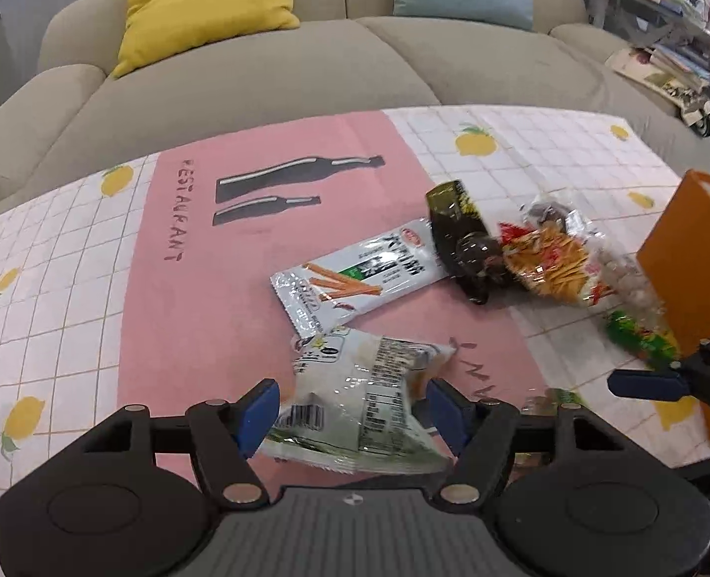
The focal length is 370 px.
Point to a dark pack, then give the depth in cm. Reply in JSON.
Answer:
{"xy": [464, 245], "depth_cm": 25.6}

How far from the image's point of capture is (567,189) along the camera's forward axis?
1.162ft

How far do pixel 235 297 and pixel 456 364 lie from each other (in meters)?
0.165

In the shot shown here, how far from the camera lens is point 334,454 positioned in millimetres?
158

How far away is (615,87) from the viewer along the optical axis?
23.92 inches

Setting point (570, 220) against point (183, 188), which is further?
point (183, 188)

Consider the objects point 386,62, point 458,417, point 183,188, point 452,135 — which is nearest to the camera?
point 458,417

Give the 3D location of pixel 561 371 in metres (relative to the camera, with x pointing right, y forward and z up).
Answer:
(0.146, 0.228, -0.058)

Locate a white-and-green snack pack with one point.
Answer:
[365, 392]

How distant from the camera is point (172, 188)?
1.159 feet

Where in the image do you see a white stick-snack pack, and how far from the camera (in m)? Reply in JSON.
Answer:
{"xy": [356, 279], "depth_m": 0.265}

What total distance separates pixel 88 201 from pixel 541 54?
3.045 feet

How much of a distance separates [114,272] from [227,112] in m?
0.292

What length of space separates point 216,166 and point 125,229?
0.122 m

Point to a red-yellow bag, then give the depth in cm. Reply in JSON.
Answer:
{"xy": [549, 259], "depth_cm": 23.7}

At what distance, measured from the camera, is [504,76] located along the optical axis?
0.555 meters

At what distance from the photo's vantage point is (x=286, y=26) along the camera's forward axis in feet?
2.226

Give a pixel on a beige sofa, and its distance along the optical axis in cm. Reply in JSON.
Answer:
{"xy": [252, 81], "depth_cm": 50.9}

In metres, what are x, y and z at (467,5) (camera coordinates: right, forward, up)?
(0.319, 0.789, 0.806)

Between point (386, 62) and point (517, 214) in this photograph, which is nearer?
point (517, 214)

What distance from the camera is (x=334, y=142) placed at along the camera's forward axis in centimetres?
39.6

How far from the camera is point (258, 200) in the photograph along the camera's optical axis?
333 millimetres
